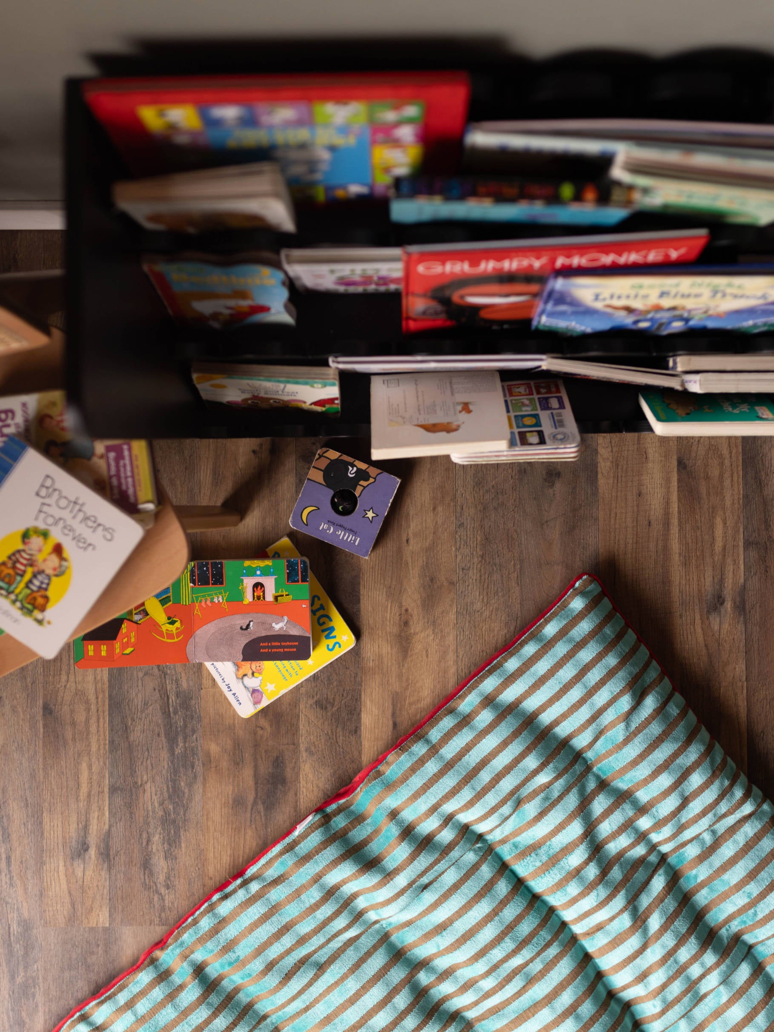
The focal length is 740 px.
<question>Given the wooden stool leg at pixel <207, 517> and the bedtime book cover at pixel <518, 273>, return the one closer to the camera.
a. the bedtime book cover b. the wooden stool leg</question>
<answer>a</answer>
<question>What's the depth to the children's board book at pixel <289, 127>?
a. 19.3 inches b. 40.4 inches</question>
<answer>a</answer>
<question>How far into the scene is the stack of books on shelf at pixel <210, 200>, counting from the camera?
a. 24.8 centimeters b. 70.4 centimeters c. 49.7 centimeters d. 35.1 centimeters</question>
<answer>c</answer>
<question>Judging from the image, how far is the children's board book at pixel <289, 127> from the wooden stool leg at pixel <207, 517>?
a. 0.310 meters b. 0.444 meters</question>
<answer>b</answer>
